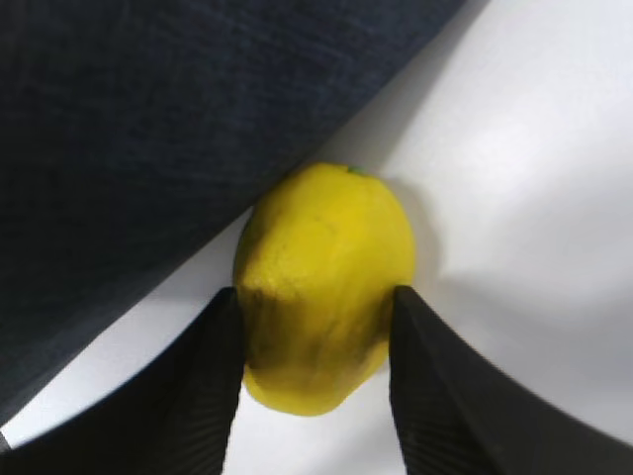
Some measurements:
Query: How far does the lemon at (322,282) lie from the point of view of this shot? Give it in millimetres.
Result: 115 millimetres
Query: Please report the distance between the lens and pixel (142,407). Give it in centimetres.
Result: 7 centimetres
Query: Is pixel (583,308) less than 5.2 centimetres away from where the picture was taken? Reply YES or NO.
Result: NO
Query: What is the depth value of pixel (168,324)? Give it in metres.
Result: 0.19 metres
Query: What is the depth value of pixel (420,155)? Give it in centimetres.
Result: 14 centimetres
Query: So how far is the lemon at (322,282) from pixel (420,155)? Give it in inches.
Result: 2 inches
